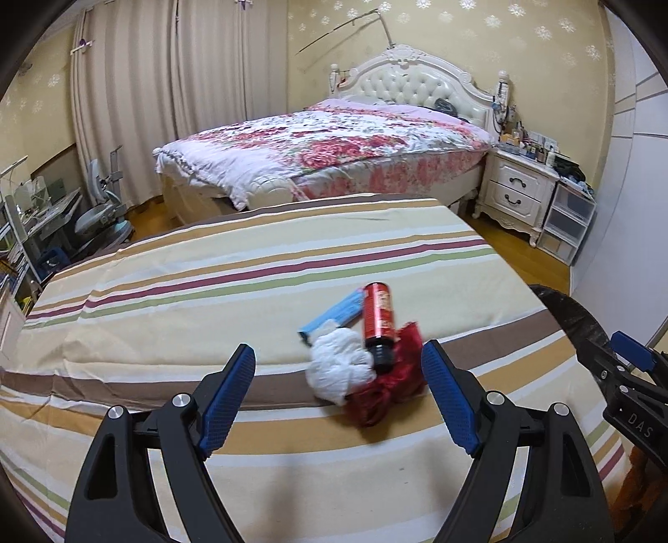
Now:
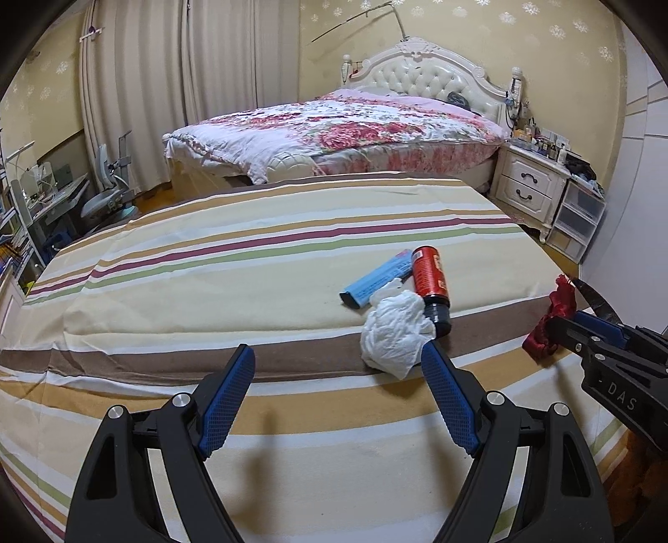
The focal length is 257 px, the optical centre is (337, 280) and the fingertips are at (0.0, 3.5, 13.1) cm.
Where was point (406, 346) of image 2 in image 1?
[335, 375]
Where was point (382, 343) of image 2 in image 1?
[316, 375]
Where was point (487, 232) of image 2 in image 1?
[453, 258]
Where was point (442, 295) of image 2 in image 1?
[383, 335]
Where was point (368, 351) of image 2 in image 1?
[310, 384]
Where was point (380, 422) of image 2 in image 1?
[328, 448]
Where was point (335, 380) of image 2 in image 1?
[291, 411]
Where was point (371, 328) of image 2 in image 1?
[310, 363]
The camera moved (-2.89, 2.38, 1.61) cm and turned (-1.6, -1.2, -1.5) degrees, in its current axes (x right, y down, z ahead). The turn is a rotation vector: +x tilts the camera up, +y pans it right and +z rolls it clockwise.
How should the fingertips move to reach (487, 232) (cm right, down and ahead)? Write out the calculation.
Same point in image 1: (453, 258)
Lens distortion: too large to triangulate
Depth by eye: about 24.5 cm
Right of the camera: about 16.5 cm
Down from the camera: about -5.3 cm
From the fingertips = (right, down, depth) - fingertips = (16.5, -5.3, 24.5) - (0.0, 3.5, 13.1) = (16.5, -8.8, 11.4) cm
Between the fingers? no
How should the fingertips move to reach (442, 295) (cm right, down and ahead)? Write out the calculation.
Same point in image 1: (383, 335)
Lens distortion: too large to triangulate
Depth by eye: about 15.7 cm
Right of the camera: about 6.8 cm
Down from the camera: about 0.9 cm
From the fingertips = (right, down, depth) - fingertips = (6.8, 0.9, 15.7) - (0.0, 3.5, 13.1) = (6.8, -2.6, 2.6) cm
Between the fingers? no
